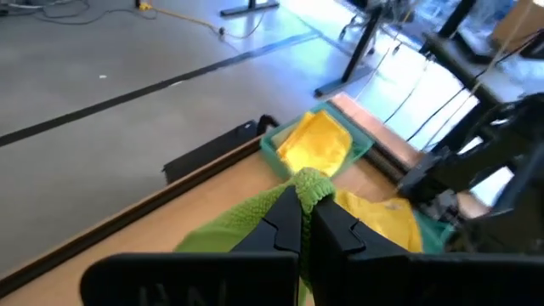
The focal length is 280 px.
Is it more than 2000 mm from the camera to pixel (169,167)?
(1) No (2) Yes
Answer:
(1)
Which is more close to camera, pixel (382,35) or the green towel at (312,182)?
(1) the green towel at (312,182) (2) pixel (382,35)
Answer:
(1)
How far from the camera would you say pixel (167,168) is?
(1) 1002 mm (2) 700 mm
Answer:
(1)
